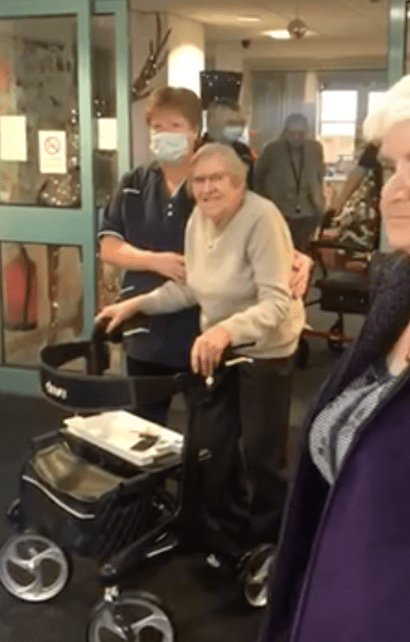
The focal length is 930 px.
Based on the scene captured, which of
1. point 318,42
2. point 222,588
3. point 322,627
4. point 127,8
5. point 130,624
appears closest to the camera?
point 322,627

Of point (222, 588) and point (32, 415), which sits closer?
point (222, 588)

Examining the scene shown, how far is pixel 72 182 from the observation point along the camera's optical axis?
4528 mm

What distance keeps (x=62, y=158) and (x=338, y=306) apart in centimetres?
172

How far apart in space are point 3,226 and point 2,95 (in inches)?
25.5

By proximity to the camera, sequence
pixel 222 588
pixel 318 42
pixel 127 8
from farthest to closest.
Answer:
pixel 318 42 → pixel 127 8 → pixel 222 588

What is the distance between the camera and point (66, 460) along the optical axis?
2.59 meters

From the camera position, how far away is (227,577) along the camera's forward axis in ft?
9.50

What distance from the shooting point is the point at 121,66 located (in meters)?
4.34

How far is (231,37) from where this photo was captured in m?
9.28

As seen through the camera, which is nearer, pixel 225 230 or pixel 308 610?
pixel 308 610

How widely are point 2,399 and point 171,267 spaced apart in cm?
235

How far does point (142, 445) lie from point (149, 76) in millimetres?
3988

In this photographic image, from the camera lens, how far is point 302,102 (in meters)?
11.5

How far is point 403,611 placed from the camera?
107 centimetres

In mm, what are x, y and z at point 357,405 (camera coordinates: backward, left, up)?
(-1250, -206, -114)

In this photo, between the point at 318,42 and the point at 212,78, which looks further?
the point at 318,42

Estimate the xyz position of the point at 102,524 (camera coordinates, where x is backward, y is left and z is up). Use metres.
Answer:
(-2.37, 0.26, -0.52)

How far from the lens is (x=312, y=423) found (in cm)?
131

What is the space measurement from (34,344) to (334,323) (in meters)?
1.99

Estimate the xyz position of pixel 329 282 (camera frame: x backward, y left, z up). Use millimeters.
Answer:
(-5166, -694, 216)

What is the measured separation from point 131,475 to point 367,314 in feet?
4.12

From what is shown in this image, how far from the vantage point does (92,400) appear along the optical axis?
2.22 meters
